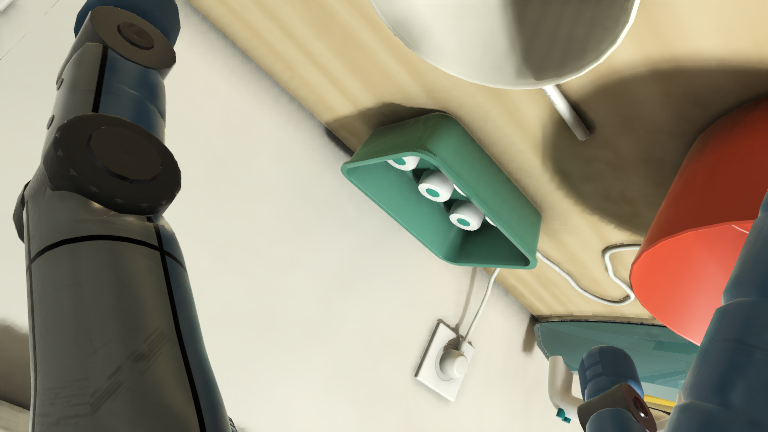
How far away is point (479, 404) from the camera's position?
0.780 meters

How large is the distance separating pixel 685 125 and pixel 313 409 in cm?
47.6

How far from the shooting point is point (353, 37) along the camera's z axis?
462mm

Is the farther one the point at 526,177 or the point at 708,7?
the point at 526,177

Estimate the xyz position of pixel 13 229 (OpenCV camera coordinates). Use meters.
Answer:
(-0.310, 0.011, 0.436)

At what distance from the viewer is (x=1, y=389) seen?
0.427 meters

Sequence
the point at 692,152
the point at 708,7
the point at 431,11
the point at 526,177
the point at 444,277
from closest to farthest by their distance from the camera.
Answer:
the point at 431,11, the point at 708,7, the point at 692,152, the point at 526,177, the point at 444,277

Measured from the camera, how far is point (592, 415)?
5.14 inches

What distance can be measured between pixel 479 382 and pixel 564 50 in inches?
24.90

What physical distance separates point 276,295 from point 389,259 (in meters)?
0.166

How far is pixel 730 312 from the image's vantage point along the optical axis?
48mm

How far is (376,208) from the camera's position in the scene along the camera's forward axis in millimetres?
673

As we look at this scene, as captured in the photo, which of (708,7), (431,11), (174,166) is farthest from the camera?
(708,7)

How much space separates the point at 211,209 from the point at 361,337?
245mm

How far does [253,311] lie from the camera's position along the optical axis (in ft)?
1.852

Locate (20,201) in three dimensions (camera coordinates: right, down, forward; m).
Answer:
(-0.044, -0.002, 0.063)

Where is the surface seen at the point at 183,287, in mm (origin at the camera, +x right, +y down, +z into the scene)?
(-22, 8, 58)

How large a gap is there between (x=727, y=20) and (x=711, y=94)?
6.1 centimetres

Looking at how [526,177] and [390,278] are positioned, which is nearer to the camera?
[526,177]

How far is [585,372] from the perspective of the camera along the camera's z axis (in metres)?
0.146

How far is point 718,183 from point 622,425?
0.245 m

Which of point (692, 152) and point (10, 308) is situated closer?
point (692, 152)

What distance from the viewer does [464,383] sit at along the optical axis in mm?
762
